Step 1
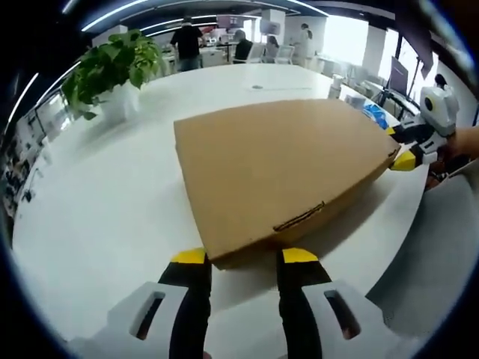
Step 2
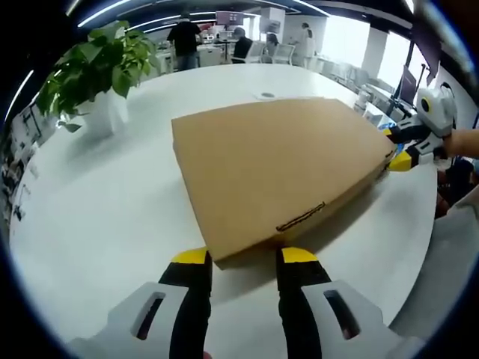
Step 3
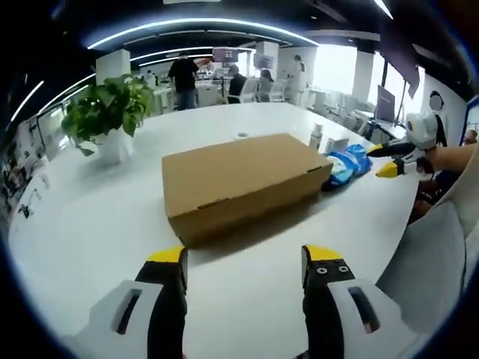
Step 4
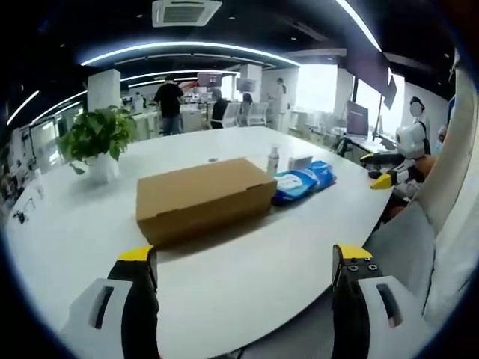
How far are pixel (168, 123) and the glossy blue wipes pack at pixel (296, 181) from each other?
275.3 cm.
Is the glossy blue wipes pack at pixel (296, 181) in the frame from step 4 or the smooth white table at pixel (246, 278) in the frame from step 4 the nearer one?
The smooth white table.
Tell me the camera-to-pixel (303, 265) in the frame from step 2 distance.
7.9 cm.
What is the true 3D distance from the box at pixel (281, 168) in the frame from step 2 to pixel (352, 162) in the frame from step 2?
7.8 cm.
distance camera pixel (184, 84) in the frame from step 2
51.3 cm.
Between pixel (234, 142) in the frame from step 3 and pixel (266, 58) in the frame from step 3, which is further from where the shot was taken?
Pixel (266, 58) in the frame from step 3.
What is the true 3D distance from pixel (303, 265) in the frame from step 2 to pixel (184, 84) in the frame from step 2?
66.5 cm.
